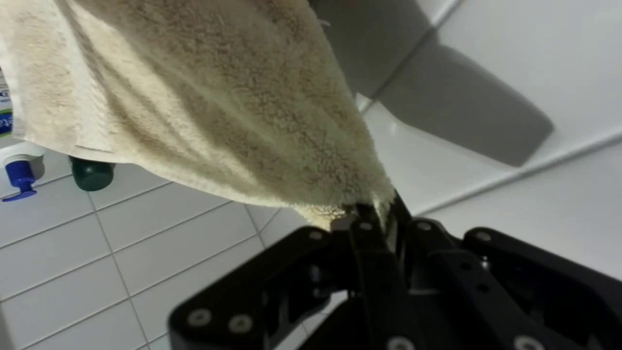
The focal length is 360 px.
**Give the 3D distance separating the spot at pixel 490,181 and the spot at pixel 591,114. In cm, please. No need to be exact.**
5 cm

**How far from the spot at pixel 388,26 is the spot at pixel 483,162? In cm, please. No need to be exact.**
8 cm

**Is the distance from the camera to the spot at pixel 388,26 smaller than the distance from the camera to the spot at pixel 339,211? Reply YES or NO.**
NO

**Camera distance of the spot at pixel 490,181? In cm, please. No need to be exact.**
17 cm

**At what distance from the camera does the spot at pixel 591,114 appear? In cm, please. No need to be exact.**
12 cm

**Check whether the distance from the camera to the spot at pixel 483,162 is below 30 cm. Reply YES or NO.**
YES

